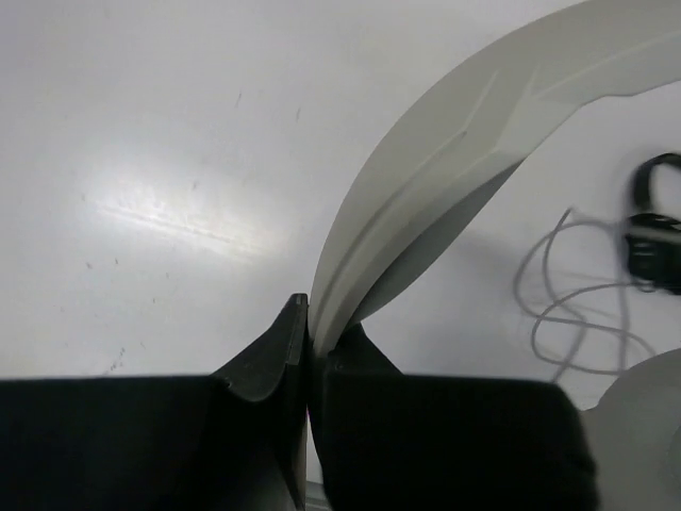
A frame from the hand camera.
> If you measured straight from point 23,435 to point 409,353 with a ruler, what would you get?
468 mm
> What's the camera's distance to point 252,216?
452 mm
> Compute the depth of point 354,70 in camera coordinates.
475 mm
